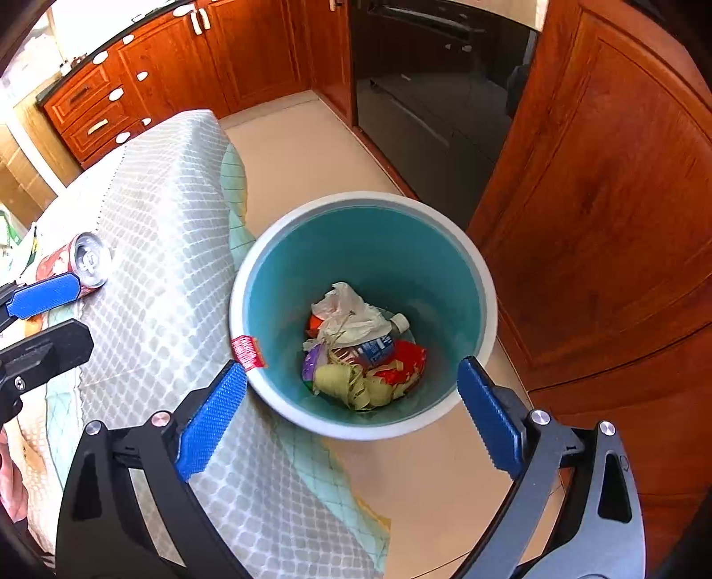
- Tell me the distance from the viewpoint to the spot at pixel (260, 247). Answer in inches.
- 9.7 in.
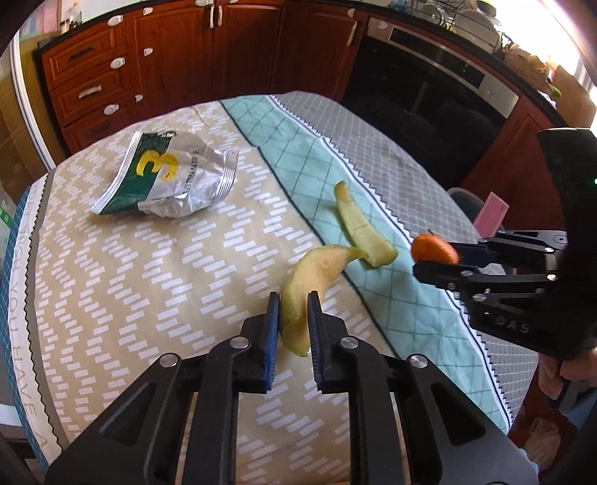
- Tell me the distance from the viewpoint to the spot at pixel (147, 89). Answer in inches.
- 28.4 in.
